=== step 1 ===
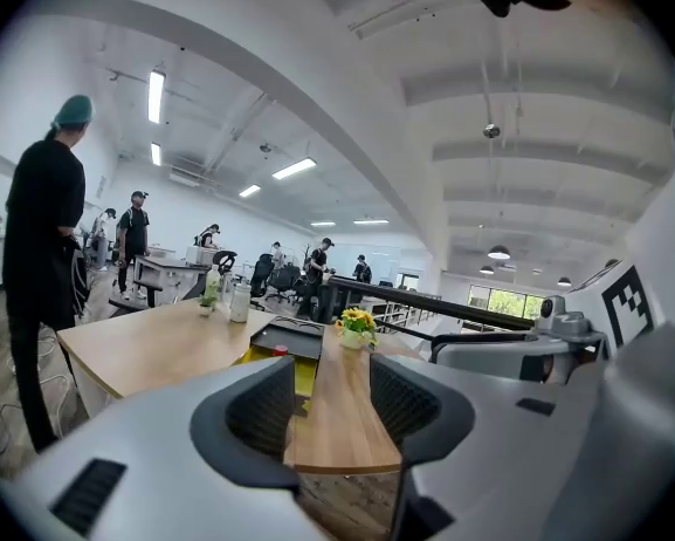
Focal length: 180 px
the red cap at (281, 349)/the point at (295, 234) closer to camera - The red cap at (281, 349)
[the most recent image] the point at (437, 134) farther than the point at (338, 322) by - 1.70 meters
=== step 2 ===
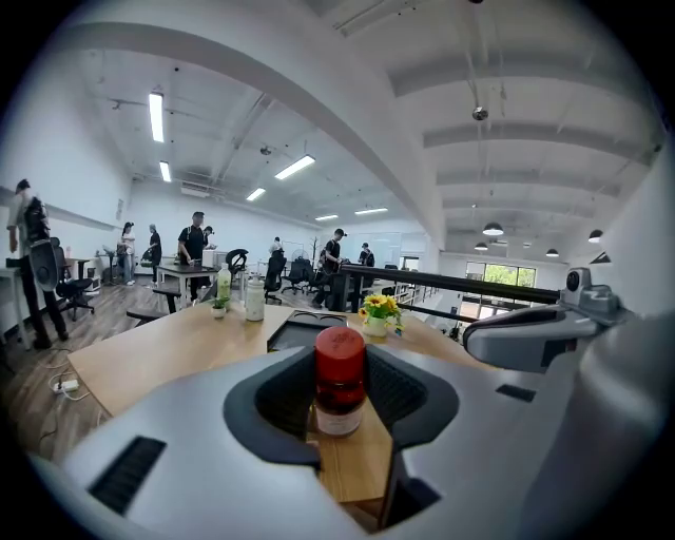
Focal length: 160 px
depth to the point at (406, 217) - 5.31 meters
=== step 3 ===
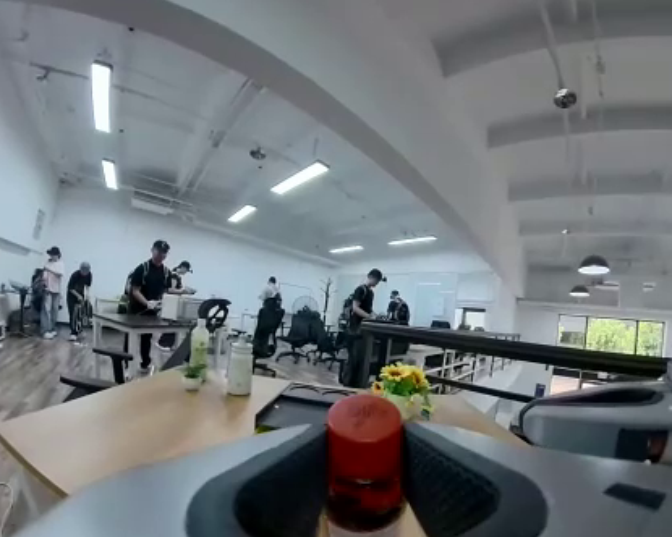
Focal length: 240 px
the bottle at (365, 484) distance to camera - 0.07 meters
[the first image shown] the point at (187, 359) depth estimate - 0.34 meters
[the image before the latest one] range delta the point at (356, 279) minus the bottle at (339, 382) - 1.25 meters
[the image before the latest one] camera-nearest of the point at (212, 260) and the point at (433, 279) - The point at (433, 279)
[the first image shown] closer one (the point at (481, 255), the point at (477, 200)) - The point at (477, 200)
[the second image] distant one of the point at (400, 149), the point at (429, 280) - The point at (400, 149)
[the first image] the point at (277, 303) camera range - 4.30 meters
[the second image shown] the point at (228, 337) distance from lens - 0.43 meters
